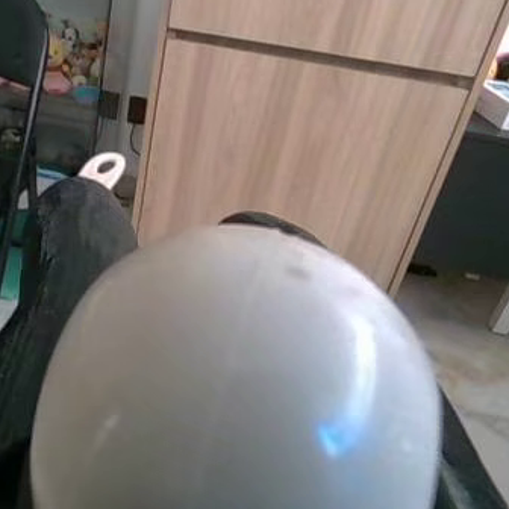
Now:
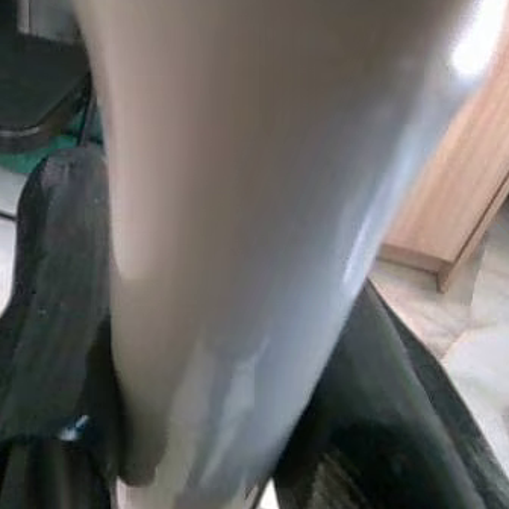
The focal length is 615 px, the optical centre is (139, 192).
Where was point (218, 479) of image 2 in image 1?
out of view
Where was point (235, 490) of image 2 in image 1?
out of view
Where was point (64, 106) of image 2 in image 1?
out of view
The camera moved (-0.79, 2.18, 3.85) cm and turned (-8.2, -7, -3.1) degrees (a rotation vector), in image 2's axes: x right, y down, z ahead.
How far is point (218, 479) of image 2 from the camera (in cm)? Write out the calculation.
Match in image 1: out of view, so can't triangulate
Depth by eye ≈ 6.9 cm
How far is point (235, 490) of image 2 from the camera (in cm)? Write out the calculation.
Match in image 1: out of view, so can't triangulate
Depth by eye ≈ 7.2 cm
